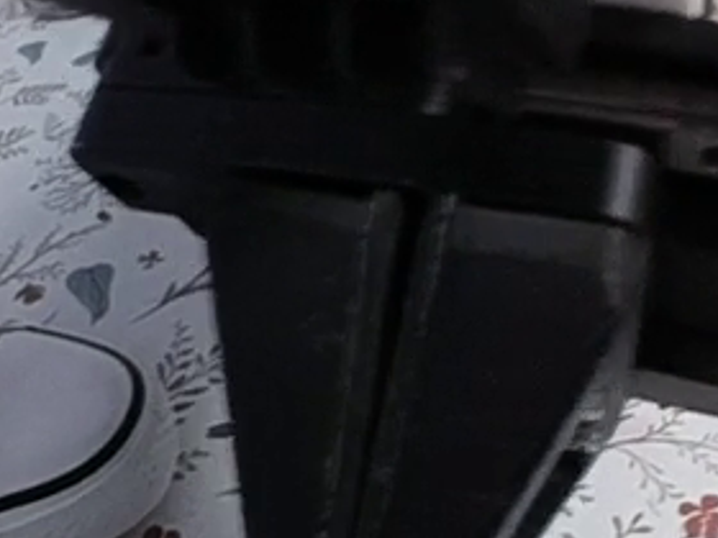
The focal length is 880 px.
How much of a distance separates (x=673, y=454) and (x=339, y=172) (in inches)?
8.62

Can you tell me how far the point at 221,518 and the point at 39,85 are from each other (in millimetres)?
296

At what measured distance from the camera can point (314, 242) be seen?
93 millimetres

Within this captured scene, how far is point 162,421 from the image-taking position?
23.3 centimetres

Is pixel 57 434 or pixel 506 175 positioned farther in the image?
pixel 57 434

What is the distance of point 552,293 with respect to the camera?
84 millimetres

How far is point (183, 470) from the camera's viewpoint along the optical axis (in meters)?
0.264

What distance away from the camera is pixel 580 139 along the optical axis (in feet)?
0.287

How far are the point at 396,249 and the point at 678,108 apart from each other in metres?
0.034

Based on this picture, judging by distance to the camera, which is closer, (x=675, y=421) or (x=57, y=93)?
(x=675, y=421)

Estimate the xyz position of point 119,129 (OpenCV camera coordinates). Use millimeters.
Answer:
(-29, -18, 104)

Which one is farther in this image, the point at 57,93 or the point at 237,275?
the point at 57,93

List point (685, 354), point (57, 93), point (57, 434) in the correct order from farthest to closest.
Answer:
point (57, 93), point (57, 434), point (685, 354)

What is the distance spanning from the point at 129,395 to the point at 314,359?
15.4 centimetres

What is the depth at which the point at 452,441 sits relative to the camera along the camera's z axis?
0.283ft

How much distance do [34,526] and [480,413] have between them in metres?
0.166

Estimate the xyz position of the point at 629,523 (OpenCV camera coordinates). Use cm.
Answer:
(8.4, 7.6, 25.2)

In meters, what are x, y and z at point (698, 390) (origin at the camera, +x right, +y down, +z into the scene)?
(0.051, 0.017, 0.123)

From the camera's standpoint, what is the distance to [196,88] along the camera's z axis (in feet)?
0.338

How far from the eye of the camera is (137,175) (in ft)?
0.344

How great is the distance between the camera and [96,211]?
36.3cm

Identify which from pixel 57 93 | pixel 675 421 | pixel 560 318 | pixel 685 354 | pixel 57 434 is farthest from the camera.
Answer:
pixel 57 93

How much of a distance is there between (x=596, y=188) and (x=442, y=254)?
17 mm
